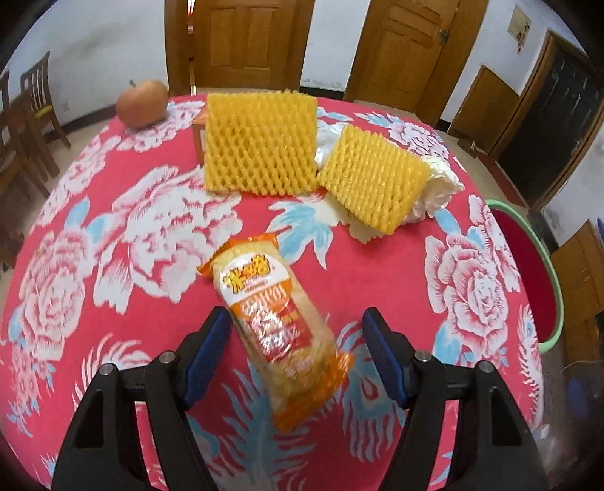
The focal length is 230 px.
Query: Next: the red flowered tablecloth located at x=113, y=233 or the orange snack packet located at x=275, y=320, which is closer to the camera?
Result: That's the orange snack packet.
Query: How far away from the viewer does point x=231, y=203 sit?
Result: Maybe 16.6 centimetres.
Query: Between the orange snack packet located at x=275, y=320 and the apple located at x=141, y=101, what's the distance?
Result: approx 27.7 centimetres
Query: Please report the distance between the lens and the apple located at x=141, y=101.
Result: Roughly 18.0 centimetres from the viewpoint.
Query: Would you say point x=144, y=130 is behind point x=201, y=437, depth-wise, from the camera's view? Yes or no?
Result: yes
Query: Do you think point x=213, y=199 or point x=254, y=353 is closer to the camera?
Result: point x=254, y=353
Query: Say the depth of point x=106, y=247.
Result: Close to 12.9 centimetres.
